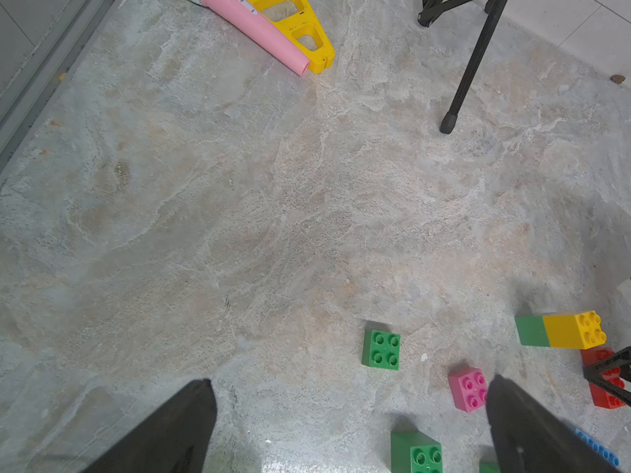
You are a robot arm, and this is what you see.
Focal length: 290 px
I need the yellow lego brick at pixel (572, 329) at the green brick at pixel (414, 449). Do I move it left or right in the picture?
a. left b. right
=> a
Which side of the image would the pink brick at pixel (467, 382) move toward on its way to the yellow lego brick at pixel (572, 329), the left or the right?
a. right b. left
=> a
The direction from the yellow lego brick at pixel (572, 329) to the green brick at pixel (414, 449) in the image: down or up?
a. down b. up
=> a
Check this for me: is the yellow lego brick at pixel (572, 329) wider than 1.8 inches?
a. No b. Yes
=> a
